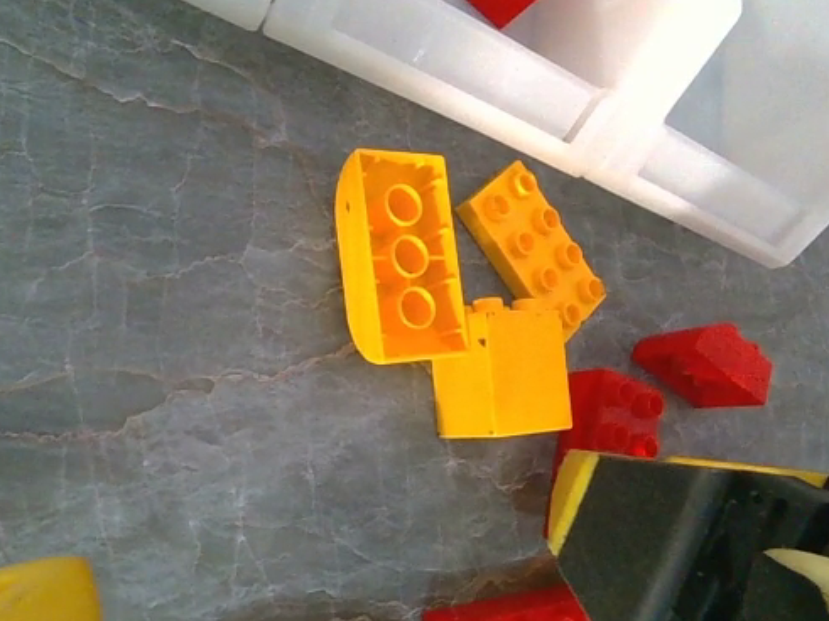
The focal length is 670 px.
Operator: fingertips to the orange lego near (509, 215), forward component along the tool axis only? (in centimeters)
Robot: 16.1 centimeters
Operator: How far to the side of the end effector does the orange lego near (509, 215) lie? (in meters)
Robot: right: 0.032 meters
